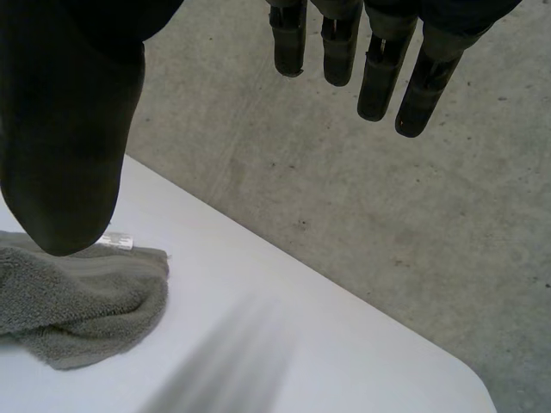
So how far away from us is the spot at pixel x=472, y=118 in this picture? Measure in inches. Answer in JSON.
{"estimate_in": 23.0}

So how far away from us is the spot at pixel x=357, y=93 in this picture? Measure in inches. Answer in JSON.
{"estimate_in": 24.9}

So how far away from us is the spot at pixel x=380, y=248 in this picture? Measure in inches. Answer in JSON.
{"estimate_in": 26.5}

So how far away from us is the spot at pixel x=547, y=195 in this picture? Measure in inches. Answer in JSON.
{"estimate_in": 22.5}

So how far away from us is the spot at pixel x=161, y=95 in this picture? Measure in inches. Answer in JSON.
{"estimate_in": 29.5}

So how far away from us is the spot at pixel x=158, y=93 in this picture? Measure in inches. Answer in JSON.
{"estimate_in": 29.5}

